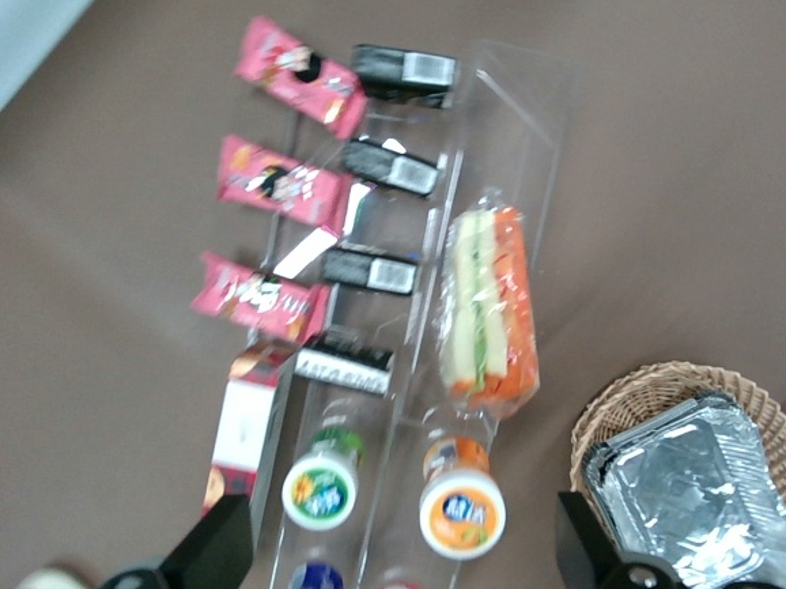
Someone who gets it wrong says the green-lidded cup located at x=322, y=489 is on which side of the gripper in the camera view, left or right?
right
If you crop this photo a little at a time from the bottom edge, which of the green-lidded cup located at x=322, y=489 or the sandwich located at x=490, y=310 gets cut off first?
the green-lidded cup
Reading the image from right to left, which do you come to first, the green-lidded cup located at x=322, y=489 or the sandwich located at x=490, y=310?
the sandwich
